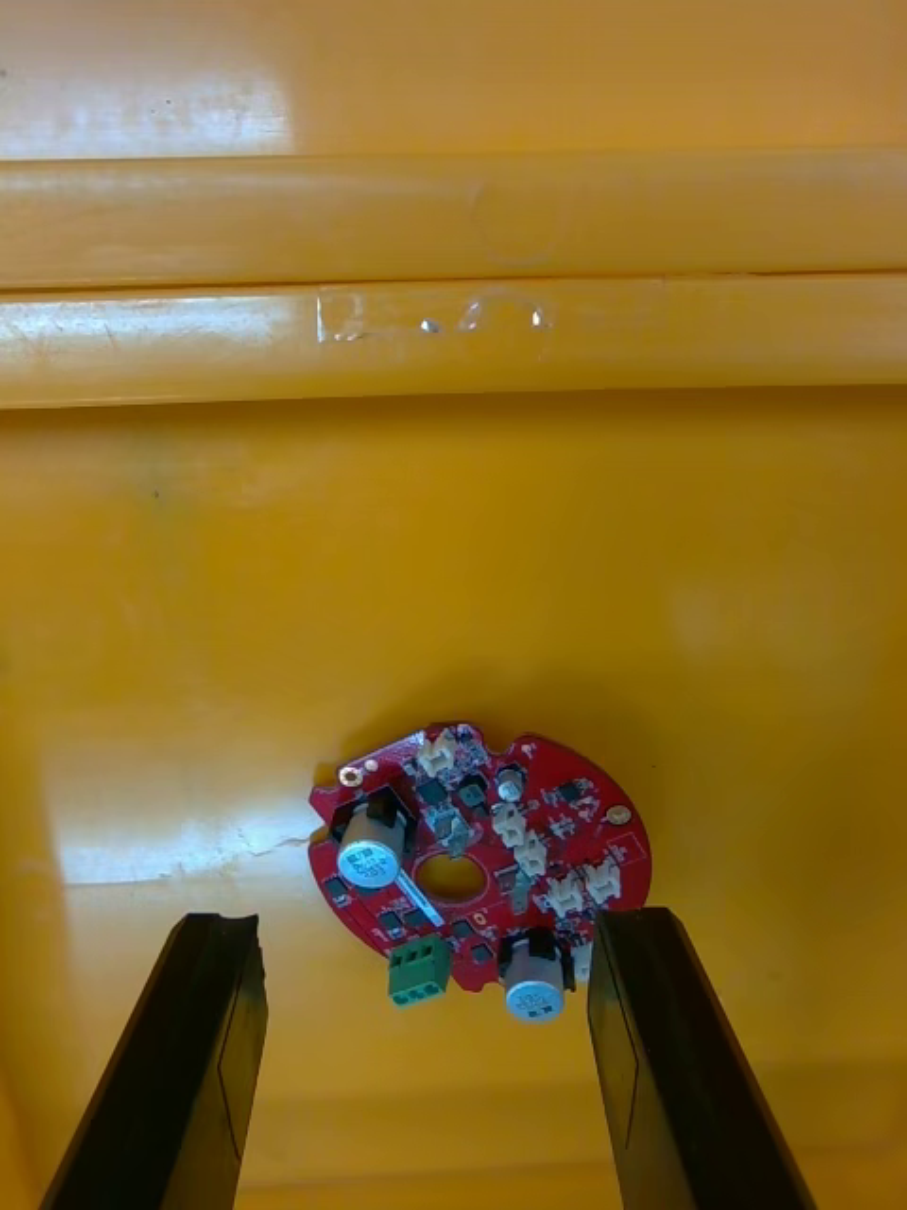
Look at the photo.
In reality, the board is 9.2 centimetres wide.
